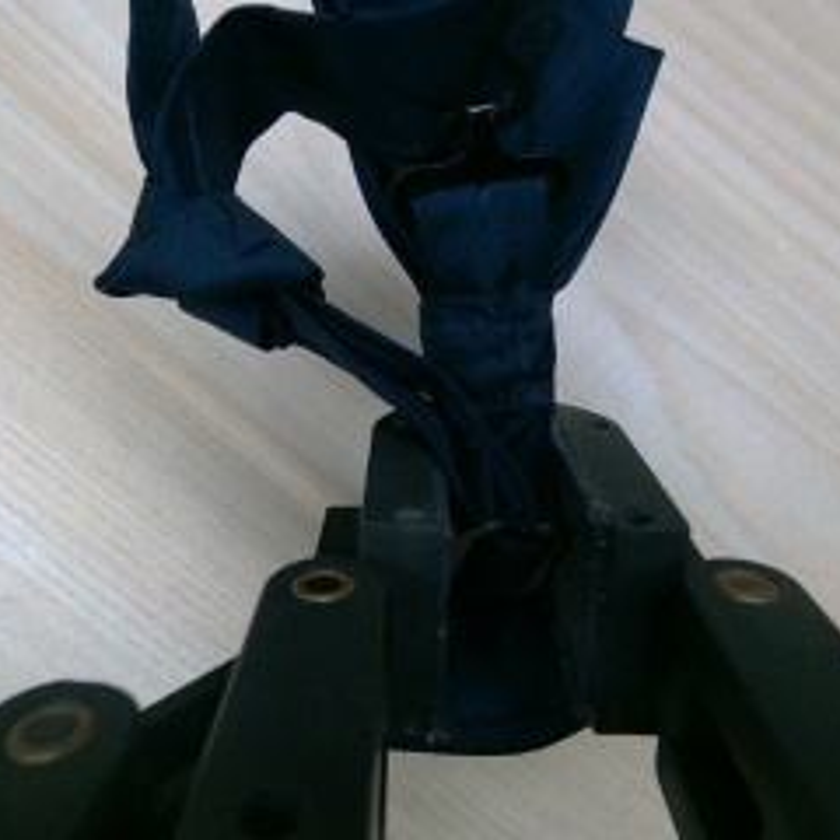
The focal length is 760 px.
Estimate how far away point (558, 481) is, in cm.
9.2
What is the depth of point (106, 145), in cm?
16.2
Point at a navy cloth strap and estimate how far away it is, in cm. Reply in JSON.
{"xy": [379, 64], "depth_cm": 8.0}
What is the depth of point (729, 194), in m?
0.180
